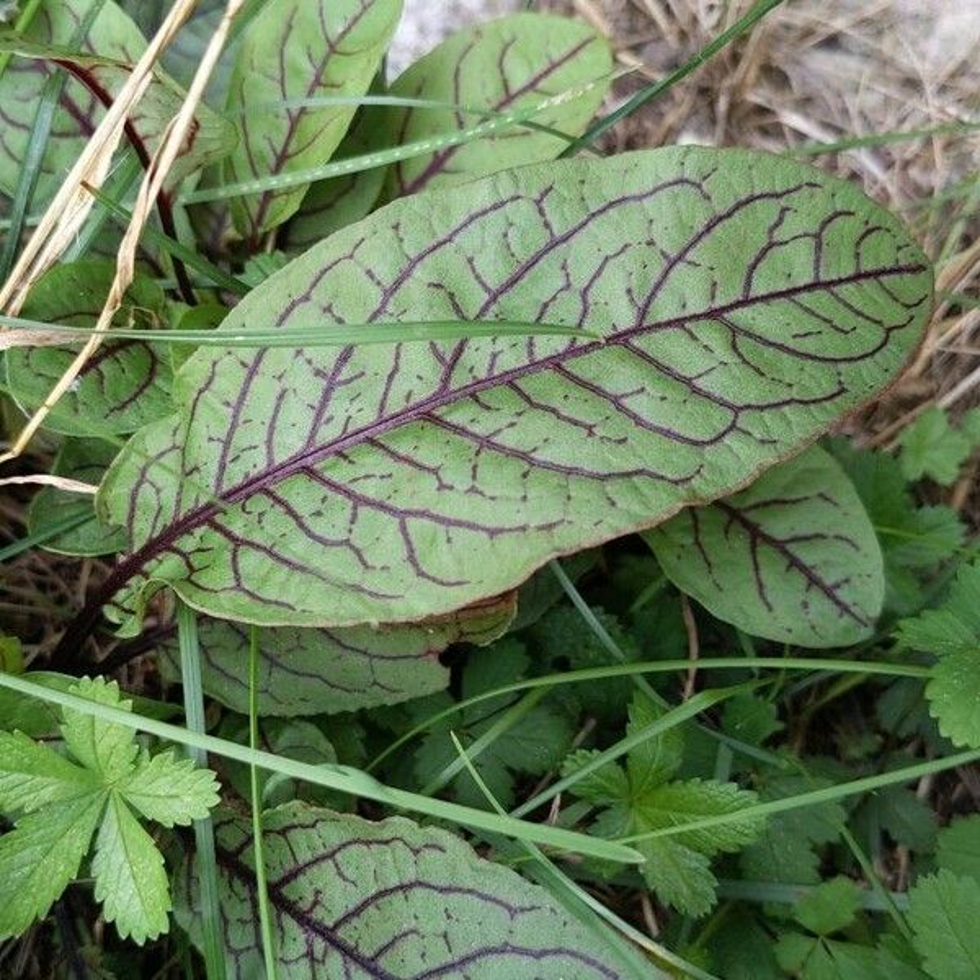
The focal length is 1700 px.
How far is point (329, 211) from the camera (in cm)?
26.7
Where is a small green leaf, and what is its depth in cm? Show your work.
Location: (783, 556)
Opposite edges: (644, 536), (882, 569)
Span in pixels = sqrt((882 - 644)^2 + (569 - 536)^2) = 240 px
Real span: about 3.5 cm
Depth = focal length * real span / span in pixels = 1700 * 3.5 / 240 = 24.8 cm
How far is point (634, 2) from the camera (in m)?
0.305
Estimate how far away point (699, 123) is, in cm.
30.3
